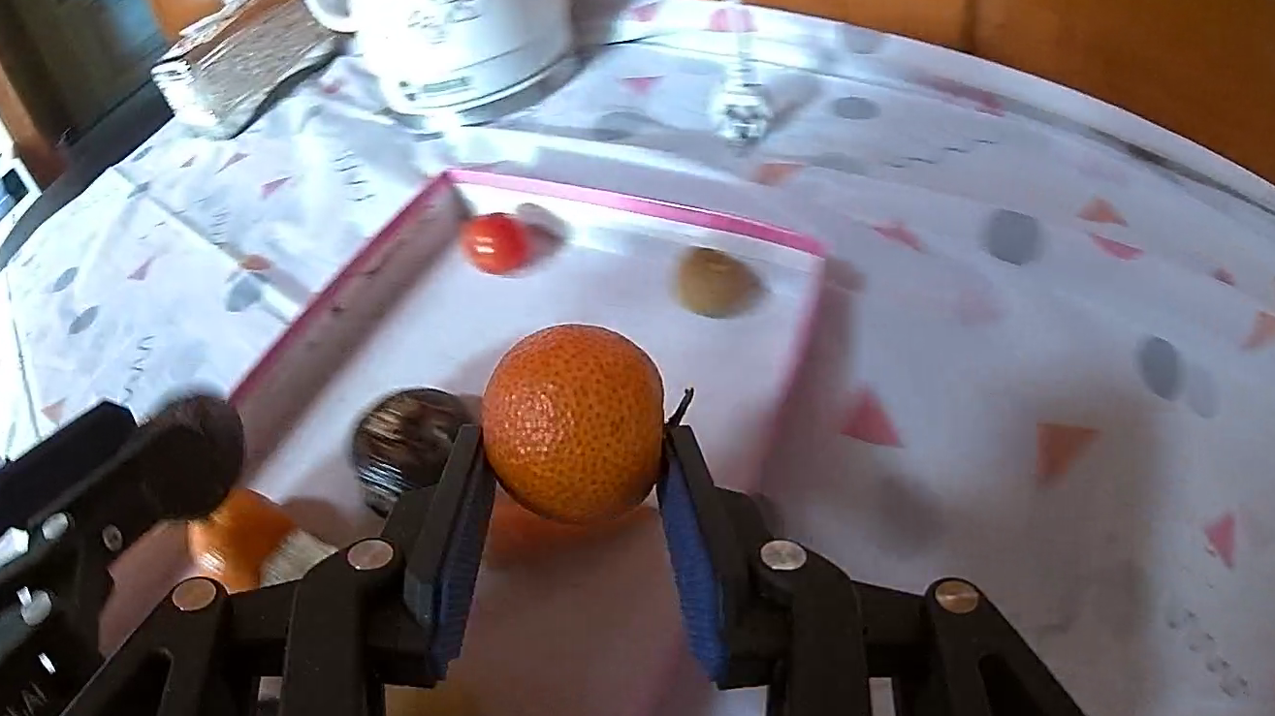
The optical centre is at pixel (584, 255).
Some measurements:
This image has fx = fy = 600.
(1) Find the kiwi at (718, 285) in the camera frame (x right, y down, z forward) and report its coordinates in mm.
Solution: 54, 1, 217
